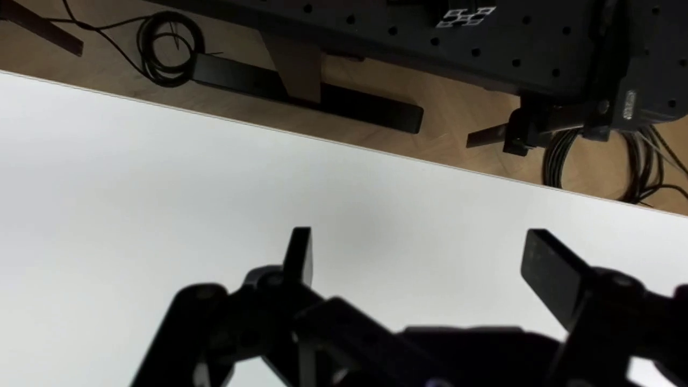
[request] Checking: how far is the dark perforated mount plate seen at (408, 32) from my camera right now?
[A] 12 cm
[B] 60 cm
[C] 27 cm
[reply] [C]
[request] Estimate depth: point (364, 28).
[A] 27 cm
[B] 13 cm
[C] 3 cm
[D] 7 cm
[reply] [A]
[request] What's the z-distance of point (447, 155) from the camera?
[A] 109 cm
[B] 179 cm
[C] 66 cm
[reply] [A]
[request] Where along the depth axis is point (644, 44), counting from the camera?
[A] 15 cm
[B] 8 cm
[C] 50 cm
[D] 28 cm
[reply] [D]
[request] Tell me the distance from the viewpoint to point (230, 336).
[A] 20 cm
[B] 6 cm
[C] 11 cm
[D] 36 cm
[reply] [C]
